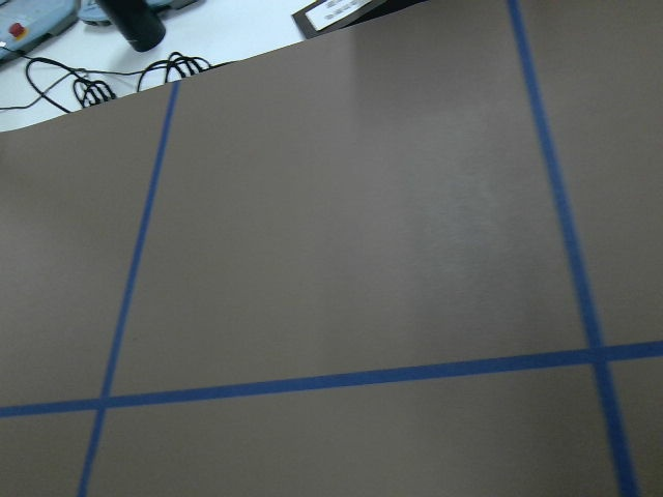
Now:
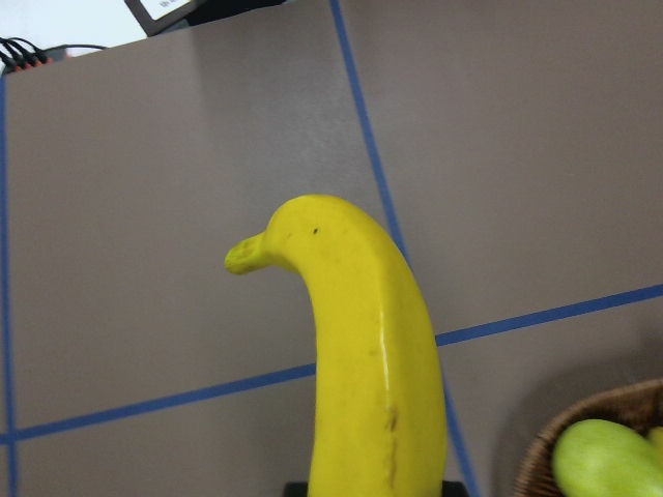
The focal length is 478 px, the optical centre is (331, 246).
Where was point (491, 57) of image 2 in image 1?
[273, 152]
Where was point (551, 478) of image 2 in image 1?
out of view
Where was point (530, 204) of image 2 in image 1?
[239, 271]
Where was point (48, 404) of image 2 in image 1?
out of view
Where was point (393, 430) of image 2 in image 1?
out of view
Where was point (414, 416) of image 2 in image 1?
out of view
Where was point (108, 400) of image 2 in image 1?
out of view
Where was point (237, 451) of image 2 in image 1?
out of view
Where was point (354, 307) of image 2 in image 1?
out of view
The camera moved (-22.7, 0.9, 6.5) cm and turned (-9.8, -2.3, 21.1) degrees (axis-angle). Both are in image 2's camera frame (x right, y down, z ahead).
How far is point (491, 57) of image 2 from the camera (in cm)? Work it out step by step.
In image 1: (273, 152)
Lens distortion: small
With the camera's turn undone = (273, 152) rotated by (9.8, 2.3, -21.1) degrees = (243, 91)
Parallax in x = 243 − 491 = -248 px
Pixels from centre = 243 − 331 = -88 px
Depth = (focal length × move right − pixels from centre × move ahead) / parallax = (478 × (-22.7) − (-88) × 6.5) / (-248) = (-10850.6 − (-572)) / (-248) = -10278.6 / (-248) = 41.4 cm
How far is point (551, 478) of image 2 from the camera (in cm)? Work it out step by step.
In image 1: out of view, so can't triangulate
Depth by eye ≈ 34.6 cm
